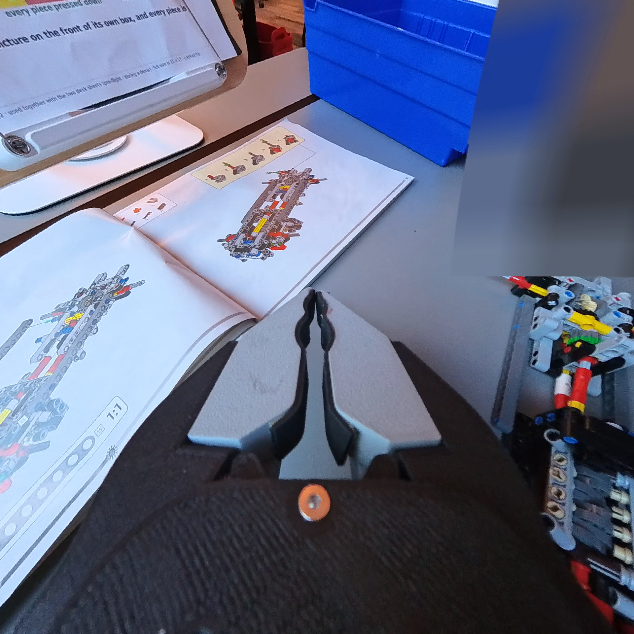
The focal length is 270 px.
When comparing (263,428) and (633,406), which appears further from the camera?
(633,406)

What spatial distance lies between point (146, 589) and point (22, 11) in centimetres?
32.8

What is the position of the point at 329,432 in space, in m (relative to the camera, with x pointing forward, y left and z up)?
(0.080, -0.004, -0.035)

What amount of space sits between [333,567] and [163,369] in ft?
0.441

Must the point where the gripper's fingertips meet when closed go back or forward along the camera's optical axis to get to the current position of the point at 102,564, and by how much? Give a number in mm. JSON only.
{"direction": "back", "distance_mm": 110}

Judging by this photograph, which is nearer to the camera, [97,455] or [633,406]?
[97,455]

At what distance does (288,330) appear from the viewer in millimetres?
101

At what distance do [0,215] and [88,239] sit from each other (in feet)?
0.402

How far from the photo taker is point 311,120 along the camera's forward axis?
0.381 meters

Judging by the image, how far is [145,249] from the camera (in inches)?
7.88

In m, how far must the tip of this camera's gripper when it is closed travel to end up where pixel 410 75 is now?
0.311

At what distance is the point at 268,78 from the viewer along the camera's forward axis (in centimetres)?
45.7

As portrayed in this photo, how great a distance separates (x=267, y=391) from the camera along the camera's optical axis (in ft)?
0.252

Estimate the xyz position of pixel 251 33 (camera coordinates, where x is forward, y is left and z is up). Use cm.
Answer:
(178.5, 44.2, 190.3)

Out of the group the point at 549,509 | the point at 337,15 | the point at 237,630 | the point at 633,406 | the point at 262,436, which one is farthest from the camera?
the point at 337,15

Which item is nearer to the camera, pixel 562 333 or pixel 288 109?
pixel 562 333

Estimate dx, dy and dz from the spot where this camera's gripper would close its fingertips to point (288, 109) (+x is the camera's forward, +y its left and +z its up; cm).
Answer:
(24.5, 4.2, 29.5)

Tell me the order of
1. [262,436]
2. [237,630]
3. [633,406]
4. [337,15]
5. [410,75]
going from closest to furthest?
[237,630]
[262,436]
[633,406]
[410,75]
[337,15]

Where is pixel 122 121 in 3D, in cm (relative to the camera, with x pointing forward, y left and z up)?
(21.5, 15.7, 15.8)

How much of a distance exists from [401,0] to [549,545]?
676mm

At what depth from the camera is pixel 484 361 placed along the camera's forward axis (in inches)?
7.65

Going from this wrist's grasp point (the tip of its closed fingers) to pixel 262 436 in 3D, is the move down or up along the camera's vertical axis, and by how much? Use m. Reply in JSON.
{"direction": "down", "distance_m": 0.045}

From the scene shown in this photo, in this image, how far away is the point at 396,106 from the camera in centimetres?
33.2

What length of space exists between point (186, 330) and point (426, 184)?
303mm

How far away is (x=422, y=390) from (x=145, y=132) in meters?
0.433

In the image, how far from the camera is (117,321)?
0.550 feet

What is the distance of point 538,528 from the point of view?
0.164 feet
